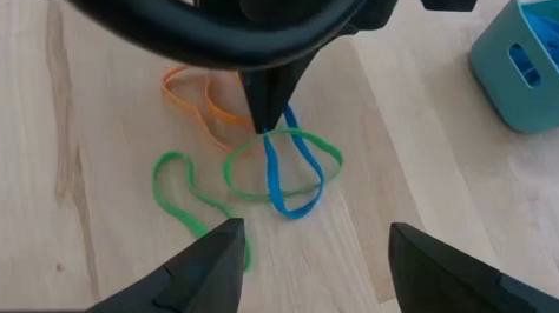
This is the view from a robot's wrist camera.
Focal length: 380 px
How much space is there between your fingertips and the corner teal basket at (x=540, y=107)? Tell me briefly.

About 23.2 centimeters straight-line.

